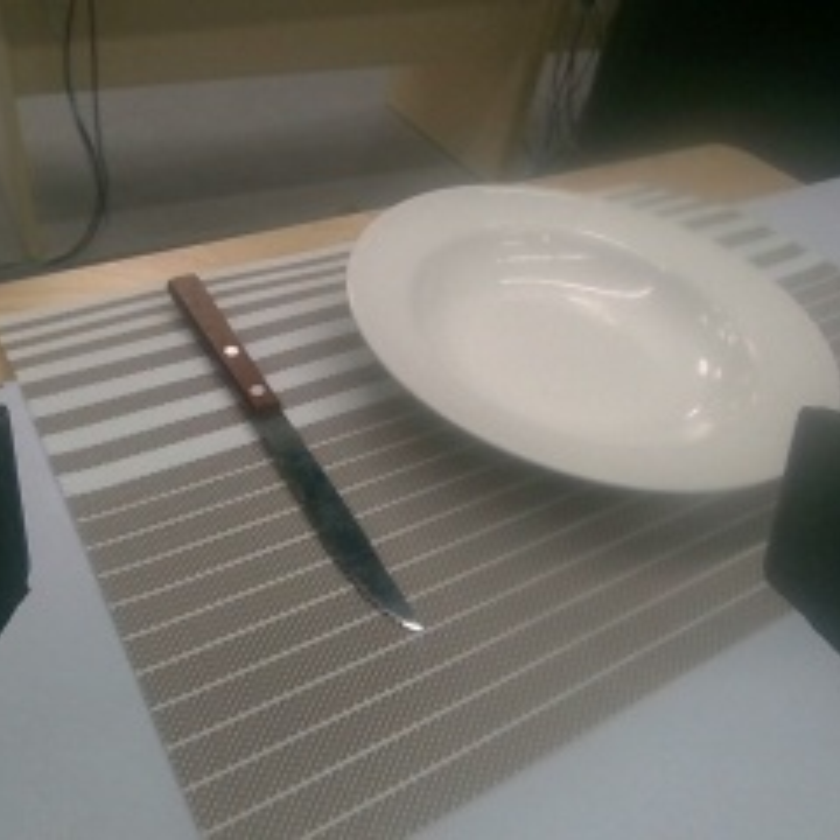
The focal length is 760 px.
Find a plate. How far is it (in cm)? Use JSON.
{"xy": [589, 334], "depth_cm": 36.8}
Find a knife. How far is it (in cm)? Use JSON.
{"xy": [299, 463], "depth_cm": 29.7}
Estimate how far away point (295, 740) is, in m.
0.22
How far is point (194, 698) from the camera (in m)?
0.23
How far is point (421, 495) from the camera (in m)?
0.29
